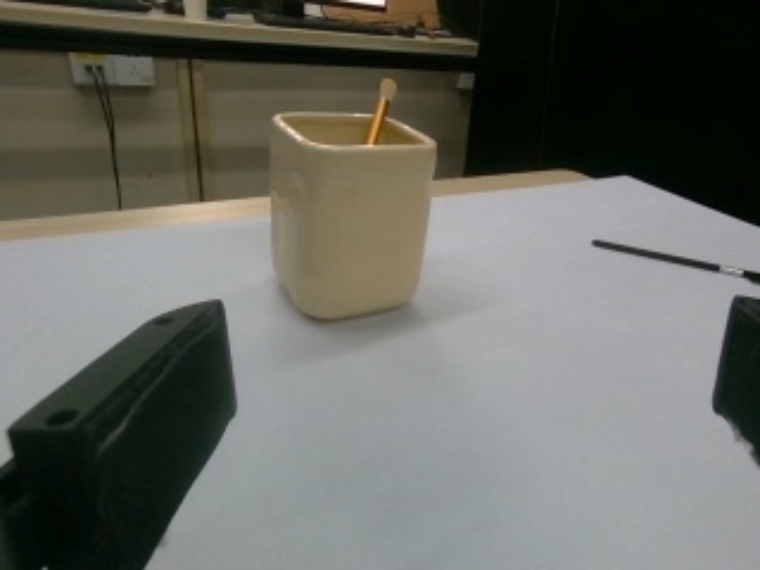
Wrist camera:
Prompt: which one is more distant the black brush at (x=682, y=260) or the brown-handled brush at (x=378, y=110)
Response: black brush

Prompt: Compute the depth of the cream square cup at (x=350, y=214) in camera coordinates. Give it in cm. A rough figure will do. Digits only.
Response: 28

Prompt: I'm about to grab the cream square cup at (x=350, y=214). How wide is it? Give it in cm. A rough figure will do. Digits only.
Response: 10

